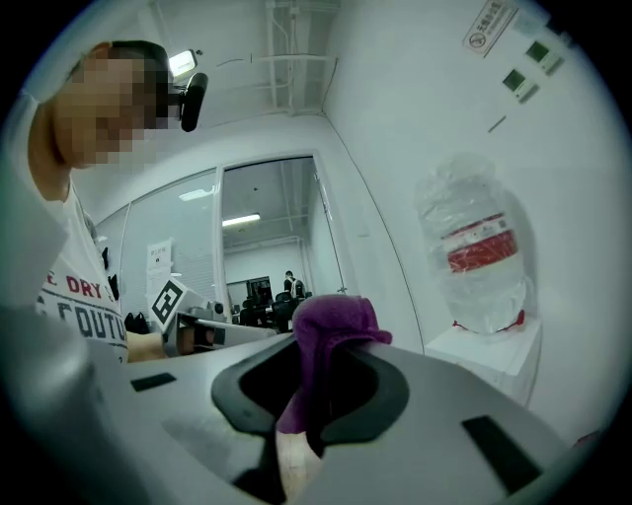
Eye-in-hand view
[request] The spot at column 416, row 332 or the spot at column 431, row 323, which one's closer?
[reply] spot at column 431, row 323
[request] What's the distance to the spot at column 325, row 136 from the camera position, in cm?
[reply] 125.6
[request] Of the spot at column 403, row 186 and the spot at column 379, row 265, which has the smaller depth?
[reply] spot at column 403, row 186
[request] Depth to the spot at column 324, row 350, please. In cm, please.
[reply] 8.7
